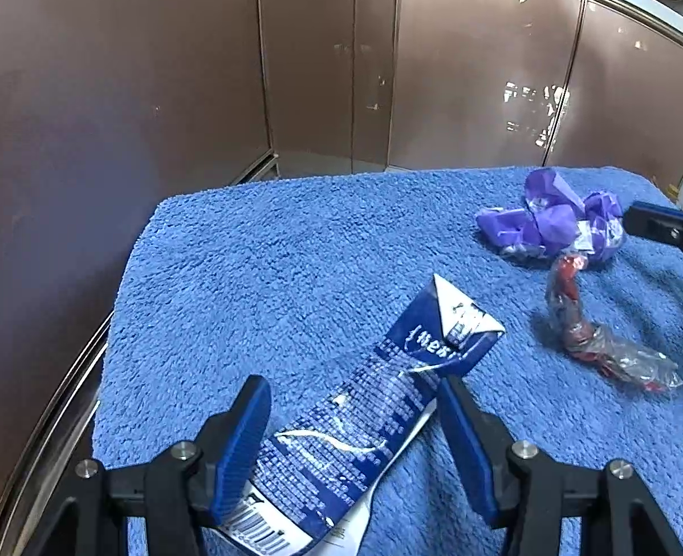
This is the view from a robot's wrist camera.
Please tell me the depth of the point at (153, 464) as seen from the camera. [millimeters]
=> ~68 millimeters
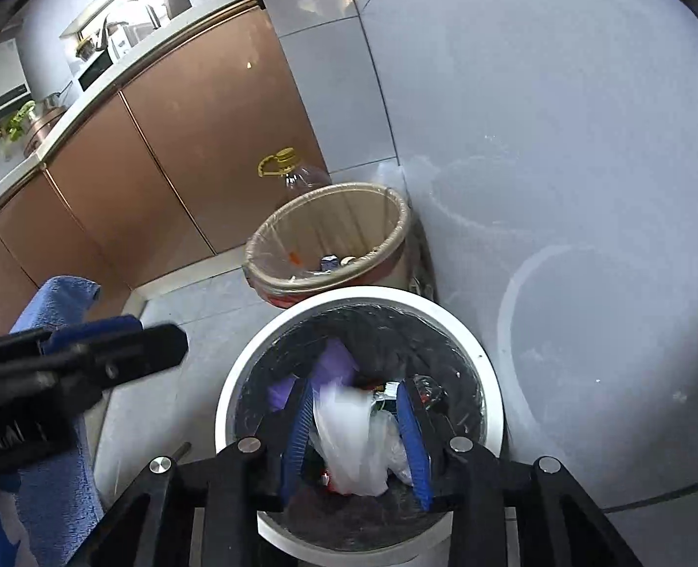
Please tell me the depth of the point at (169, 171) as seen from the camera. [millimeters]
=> ~698 millimeters
